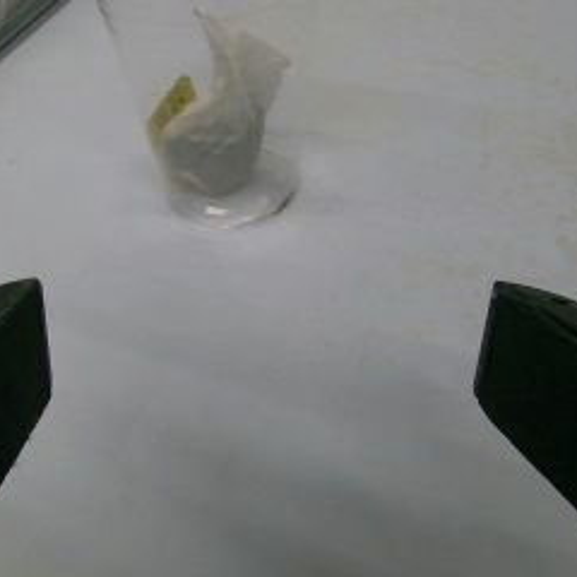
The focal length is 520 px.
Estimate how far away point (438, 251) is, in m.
0.164
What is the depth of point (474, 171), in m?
0.183
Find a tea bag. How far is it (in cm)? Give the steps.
Position in the image: (210, 138)
Edge pixels: (194, 187), (245, 32)
Size in the image = √((245 − 194)² + (187 − 32)²) = 163 px
Actual size ≈ 5.2 cm
Distance = focal length × actual size ÷ size in the image = 520 × 5.2 ÷ 163 = 16.6 cm
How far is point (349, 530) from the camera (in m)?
0.119
